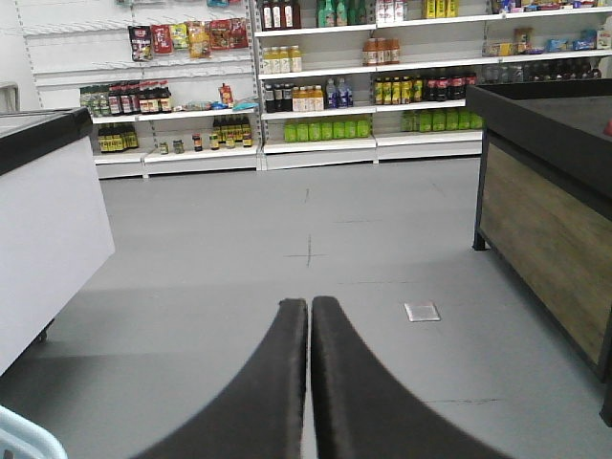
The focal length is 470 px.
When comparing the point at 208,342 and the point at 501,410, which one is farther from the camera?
the point at 208,342

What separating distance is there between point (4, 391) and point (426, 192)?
2.407m

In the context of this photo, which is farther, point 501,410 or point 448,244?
point 448,244

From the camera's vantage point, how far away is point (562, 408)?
4.309ft

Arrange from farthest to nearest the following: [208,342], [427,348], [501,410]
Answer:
[208,342], [427,348], [501,410]

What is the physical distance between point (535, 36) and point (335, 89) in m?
1.597

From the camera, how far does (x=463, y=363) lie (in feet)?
4.953

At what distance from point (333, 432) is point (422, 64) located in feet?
12.267

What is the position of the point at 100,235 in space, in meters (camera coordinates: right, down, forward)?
(-0.692, 0.075, 1.616)

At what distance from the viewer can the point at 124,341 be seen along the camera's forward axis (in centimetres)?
175.0

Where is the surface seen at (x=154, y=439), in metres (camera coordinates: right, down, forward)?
(-0.412, 0.622, 1.308)

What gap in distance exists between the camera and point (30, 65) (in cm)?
388.7

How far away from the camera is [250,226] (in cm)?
271.0

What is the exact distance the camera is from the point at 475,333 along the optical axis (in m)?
1.650

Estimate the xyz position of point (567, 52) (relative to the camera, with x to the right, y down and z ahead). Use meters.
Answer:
(1.934, -1.191, 3.497)

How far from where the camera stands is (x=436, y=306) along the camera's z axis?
5.978 ft

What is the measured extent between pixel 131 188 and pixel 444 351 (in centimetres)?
271.1

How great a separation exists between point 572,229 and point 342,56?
2.815 m

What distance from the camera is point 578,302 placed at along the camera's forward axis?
4.453ft

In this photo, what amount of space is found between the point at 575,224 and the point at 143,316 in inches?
61.43

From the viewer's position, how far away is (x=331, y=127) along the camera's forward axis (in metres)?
3.821

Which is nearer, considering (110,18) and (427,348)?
(427,348)

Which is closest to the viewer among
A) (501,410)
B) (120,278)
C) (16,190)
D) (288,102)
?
(16,190)
